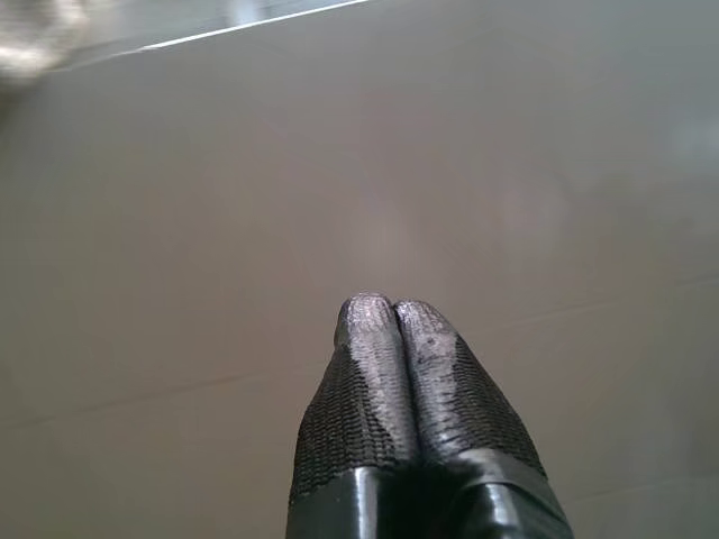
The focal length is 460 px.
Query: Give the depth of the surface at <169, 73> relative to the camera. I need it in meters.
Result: approx. 0.252 meters
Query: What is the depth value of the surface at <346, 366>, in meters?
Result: approx. 0.068 meters
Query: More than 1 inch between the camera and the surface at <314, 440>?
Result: yes
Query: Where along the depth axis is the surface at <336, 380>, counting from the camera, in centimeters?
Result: approx. 6.7 centimeters
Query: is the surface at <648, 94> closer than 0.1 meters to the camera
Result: no
